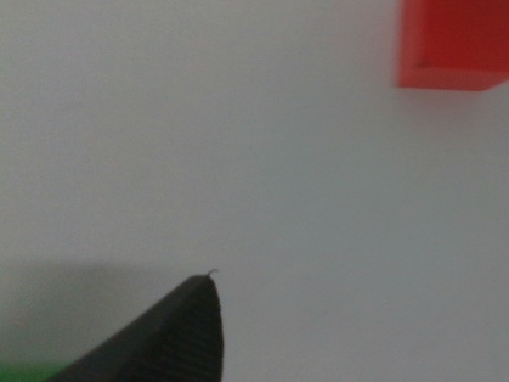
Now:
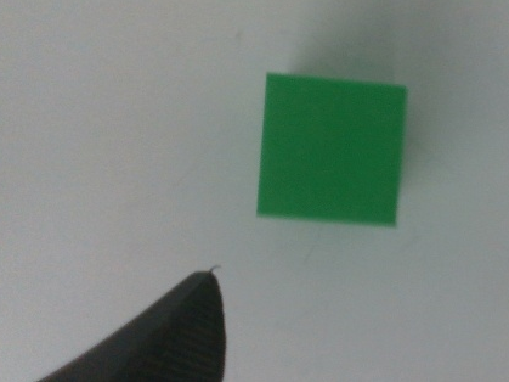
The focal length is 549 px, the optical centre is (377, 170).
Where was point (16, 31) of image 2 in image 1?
out of view
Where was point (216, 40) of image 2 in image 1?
out of view
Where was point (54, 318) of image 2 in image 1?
out of view
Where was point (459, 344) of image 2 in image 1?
out of view
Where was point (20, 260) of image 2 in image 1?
out of view
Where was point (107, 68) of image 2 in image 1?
out of view
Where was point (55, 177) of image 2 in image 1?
out of view
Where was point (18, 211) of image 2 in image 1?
out of view
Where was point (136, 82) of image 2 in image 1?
out of view
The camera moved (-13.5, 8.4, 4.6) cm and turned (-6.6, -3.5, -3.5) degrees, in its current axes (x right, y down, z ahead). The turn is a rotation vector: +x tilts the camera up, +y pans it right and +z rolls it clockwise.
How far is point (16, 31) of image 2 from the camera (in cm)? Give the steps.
Match in image 1: out of view, so can't triangulate
Depth ≈ 22.4 cm
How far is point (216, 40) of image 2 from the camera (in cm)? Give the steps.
Match in image 1: out of view, so can't triangulate
Depth ≈ 23.0 cm
